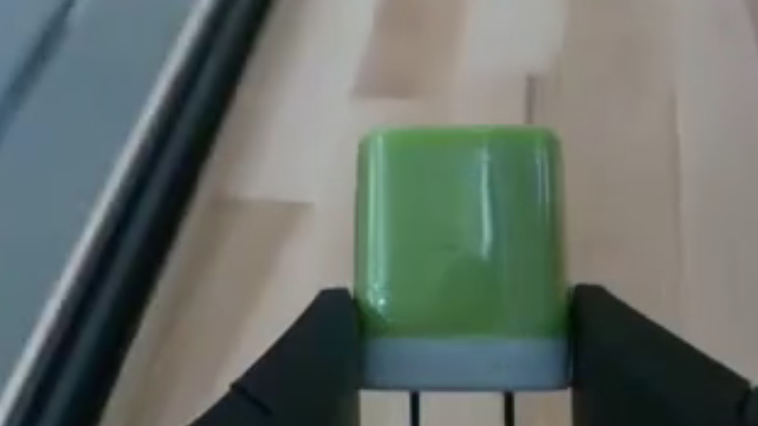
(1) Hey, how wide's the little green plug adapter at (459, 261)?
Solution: about 2.5 cm
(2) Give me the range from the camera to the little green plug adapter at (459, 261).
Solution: about 9.1 cm
